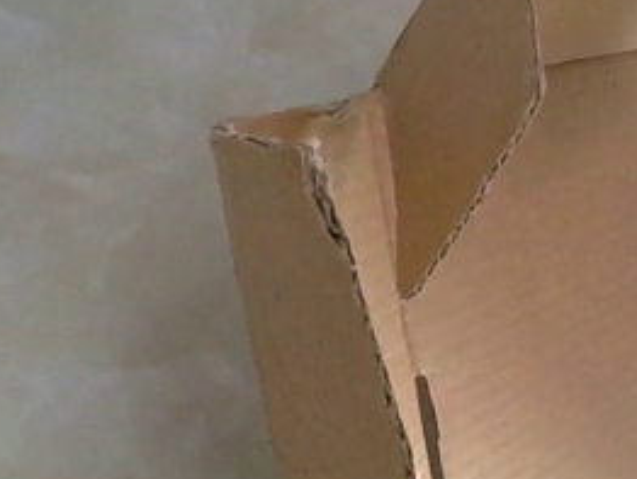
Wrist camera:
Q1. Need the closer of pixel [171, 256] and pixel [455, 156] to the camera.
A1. pixel [455, 156]

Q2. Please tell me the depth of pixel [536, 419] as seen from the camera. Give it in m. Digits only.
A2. 0.210

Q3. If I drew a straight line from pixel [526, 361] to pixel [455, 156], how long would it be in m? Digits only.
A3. 0.070

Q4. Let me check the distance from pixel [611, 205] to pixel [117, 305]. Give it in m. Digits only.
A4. 0.117

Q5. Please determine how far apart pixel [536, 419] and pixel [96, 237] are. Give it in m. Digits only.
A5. 0.102

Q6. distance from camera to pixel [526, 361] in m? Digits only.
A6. 0.208

